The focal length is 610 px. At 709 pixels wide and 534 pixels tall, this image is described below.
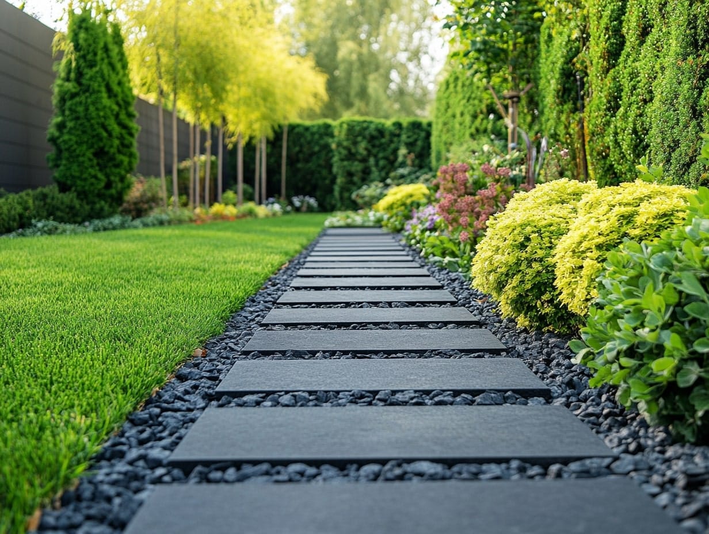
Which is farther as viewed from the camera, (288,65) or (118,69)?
(288,65)

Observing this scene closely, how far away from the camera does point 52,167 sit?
29.2ft

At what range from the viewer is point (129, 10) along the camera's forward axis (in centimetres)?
1017

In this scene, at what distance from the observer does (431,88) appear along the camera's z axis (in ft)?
88.7

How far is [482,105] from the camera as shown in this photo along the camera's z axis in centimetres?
900

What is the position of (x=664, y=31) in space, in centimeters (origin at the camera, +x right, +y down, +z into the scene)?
(169, -129, 336)

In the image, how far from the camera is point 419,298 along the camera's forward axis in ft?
12.3

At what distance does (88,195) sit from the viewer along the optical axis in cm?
899

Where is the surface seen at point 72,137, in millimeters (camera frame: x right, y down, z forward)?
(-3995, -1840, 8719)

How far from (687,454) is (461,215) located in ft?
12.6

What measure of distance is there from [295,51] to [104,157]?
1843cm

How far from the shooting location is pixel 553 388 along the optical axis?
7.06ft

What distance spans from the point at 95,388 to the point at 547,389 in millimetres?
1470

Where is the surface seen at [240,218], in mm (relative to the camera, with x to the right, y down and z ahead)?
(-2498, -1069, 13516)

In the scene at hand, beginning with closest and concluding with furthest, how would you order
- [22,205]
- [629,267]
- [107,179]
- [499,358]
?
[629,267] < [499,358] < [22,205] < [107,179]

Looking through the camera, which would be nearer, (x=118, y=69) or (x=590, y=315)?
(x=590, y=315)

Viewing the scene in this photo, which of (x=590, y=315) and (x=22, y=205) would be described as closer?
(x=590, y=315)

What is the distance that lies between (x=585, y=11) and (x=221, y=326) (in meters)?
3.63

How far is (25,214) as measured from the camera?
25.9ft

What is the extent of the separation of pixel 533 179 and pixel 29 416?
476cm

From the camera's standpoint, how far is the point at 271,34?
14.6 meters

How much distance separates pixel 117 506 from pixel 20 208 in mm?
7587

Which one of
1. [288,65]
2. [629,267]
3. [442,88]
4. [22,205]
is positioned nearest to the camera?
[629,267]
